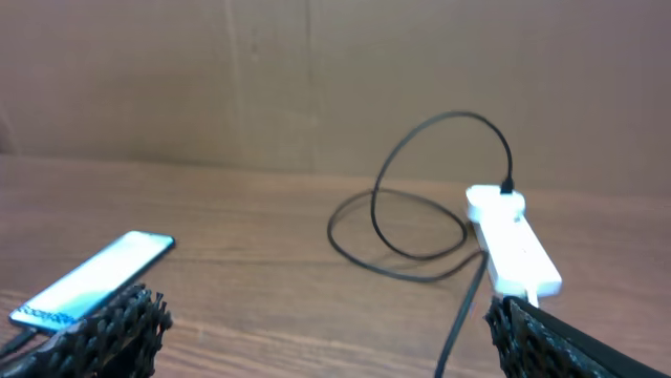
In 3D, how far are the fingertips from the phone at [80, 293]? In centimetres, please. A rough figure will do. 38 centimetres away.
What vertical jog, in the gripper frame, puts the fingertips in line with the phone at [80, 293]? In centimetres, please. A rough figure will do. Move 18 centimetres down.
